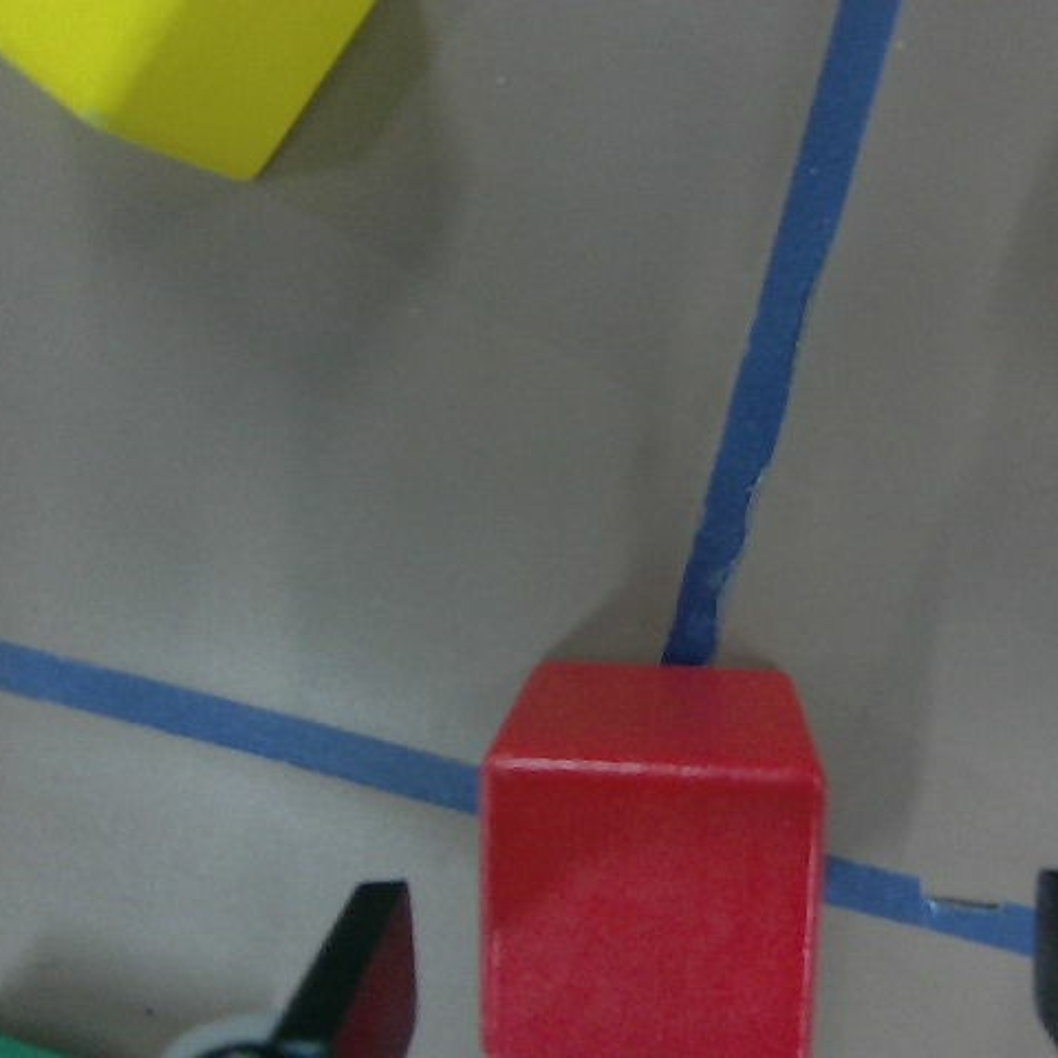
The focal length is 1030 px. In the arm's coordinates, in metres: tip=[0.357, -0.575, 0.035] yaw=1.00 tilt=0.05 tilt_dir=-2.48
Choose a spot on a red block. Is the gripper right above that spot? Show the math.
Red block: pixel (655, 871)
Spot straight below the gripper: (716, 898)
Offset right in the picture ≈ -0.009 m
Offset up in the picture ≈ 0.010 m
Picture right, in the arm's axes = (cos(yaw), sin(yaw)) = (cos(1.00), sin(1.00)) = (0.540, 0.841)
Picture up, in the arm's axes = (-sin(yaw), cos(yaw)) = (-0.841, 0.540)
Move = offset right × picture right + offset up × picture up = -0.009 × (0.540, 0.841) + 0.010 × (-0.841, 0.540) = (-0.013, -0.002) m
Goal = tip + move = (0.357, -0.575) + (-0.013, -0.002) = (0.344, -0.577) m
Length of the move = √((-0.013)² + (-0.002)²) = 0.013 m
Lined up (within 0.02 m)? 0.013 < 0.02, so yes
